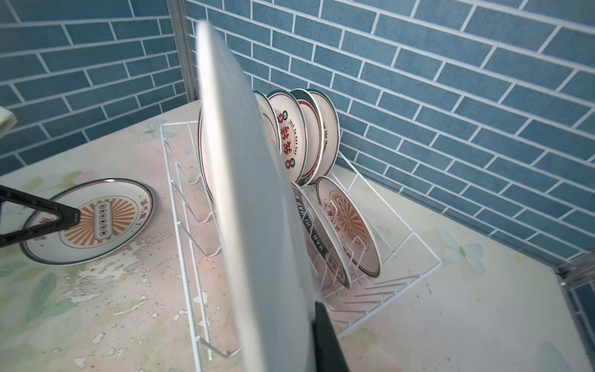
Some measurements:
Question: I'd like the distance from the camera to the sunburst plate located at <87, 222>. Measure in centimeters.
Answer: About 38.1 cm.

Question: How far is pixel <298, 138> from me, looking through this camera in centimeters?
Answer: About 41.5 cm.

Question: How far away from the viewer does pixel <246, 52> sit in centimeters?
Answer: About 60.5 cm.

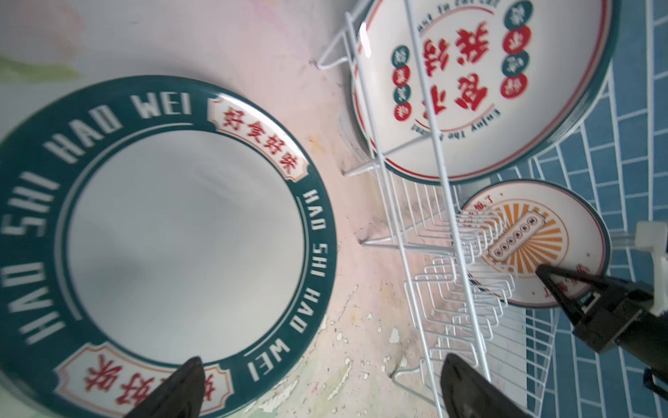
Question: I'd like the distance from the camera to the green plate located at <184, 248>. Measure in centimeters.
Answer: About 15.5 cm.

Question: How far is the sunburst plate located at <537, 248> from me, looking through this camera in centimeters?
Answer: About 35.1 cm.

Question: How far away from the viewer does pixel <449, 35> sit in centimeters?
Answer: About 23.8 cm.

